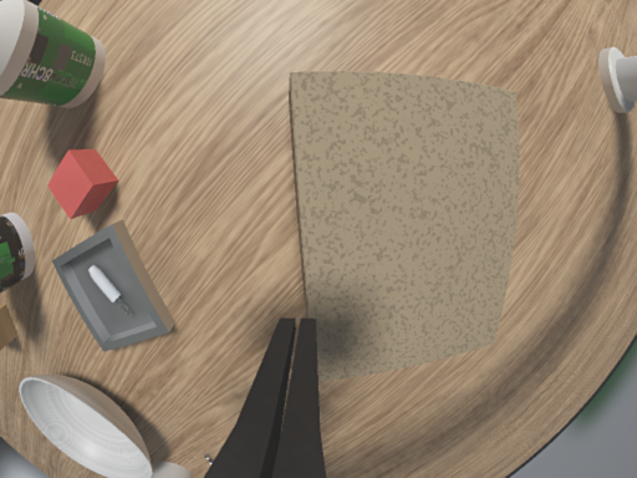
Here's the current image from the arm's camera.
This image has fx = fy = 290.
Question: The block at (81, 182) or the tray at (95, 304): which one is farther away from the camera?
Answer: the tray

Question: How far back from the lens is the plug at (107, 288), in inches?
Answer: approximately 7.3 inches

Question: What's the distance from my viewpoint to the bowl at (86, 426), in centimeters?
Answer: approximately 23.1 centimeters

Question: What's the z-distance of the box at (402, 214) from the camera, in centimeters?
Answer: approximately 14.2 centimeters

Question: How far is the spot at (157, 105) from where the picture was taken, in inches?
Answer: approximately 6.6 inches

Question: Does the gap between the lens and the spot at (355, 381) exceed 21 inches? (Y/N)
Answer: N

